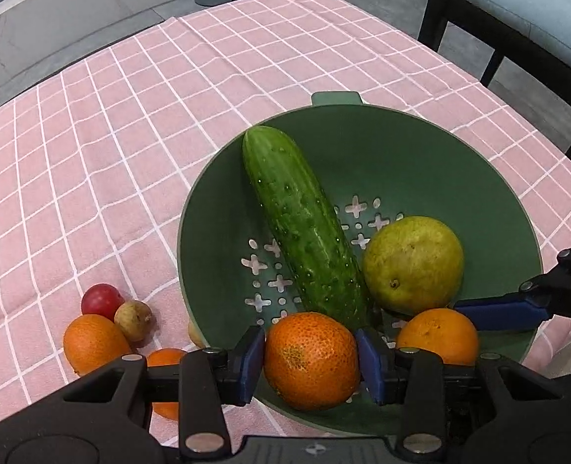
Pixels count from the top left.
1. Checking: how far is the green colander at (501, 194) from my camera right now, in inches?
8 in
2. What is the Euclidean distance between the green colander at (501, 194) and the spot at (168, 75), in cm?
37 cm
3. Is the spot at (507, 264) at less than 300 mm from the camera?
yep
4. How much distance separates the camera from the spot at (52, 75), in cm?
116 cm
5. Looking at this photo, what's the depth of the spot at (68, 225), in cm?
28 cm
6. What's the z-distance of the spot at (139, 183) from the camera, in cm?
31 cm
